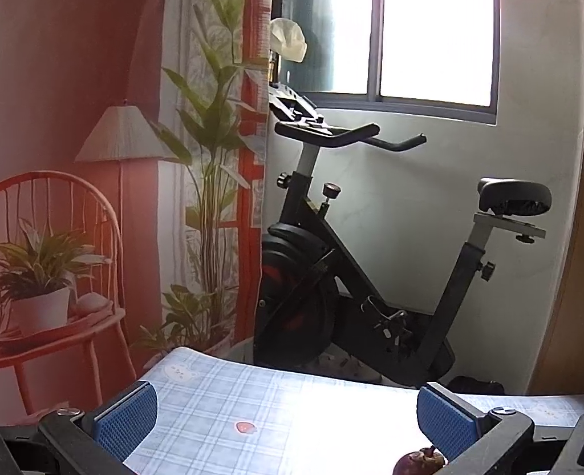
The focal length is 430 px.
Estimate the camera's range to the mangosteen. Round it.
Approx. 0.4m.

